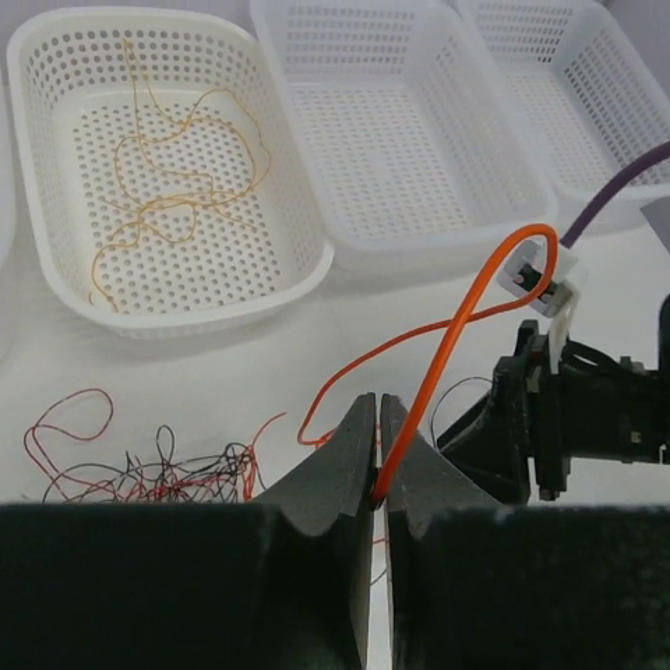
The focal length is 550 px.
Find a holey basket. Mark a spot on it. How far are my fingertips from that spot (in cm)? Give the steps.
Where the fingertips would meet: at (377, 406), depth ≈ 14.9 cm
Holey basket: at (177, 219), depth ≈ 55.5 cm
Forward = object depth - fingertip depth = 55.5 - 14.9 = 40.6 cm
Right of the fingertips ≈ -20.8 cm
Down from the fingertips ≈ -14.3 cm
Straight-line distance = √(forward² + right² + down²) = √(40.6² + (-20.8)² + (-14.3)²) = 47.8 cm
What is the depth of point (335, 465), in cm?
9.4
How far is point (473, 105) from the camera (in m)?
0.66
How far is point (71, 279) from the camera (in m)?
0.46
